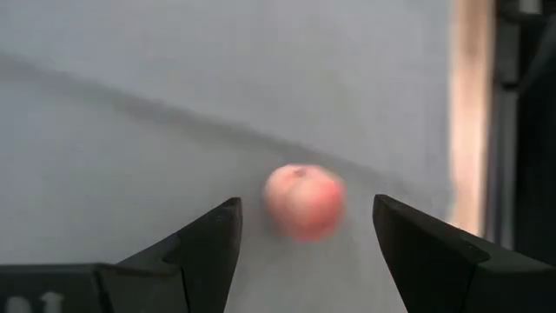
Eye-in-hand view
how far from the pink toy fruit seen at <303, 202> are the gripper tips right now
3 mm

